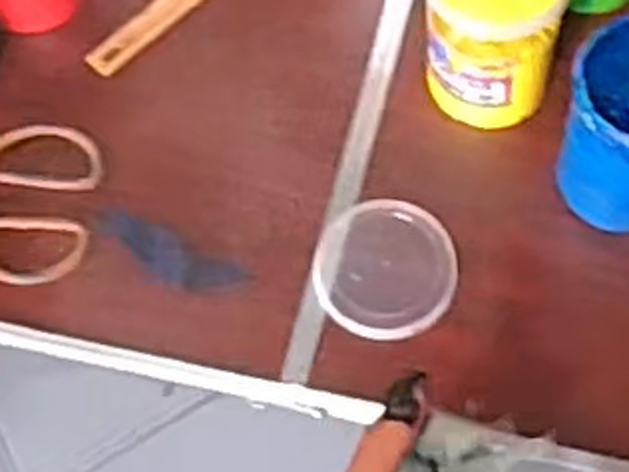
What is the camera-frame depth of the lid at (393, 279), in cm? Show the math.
Opposite edges: (311, 270), (459, 270)
Actual span across the view ≈ 10.5 cm
Apparent span = 459 - 311 = 148 px
Focal length ≈ 1190 px
Distance from the camera = focal length * actual span / apparent span = 1190 * 10.5 / 148 = 84.4 cm
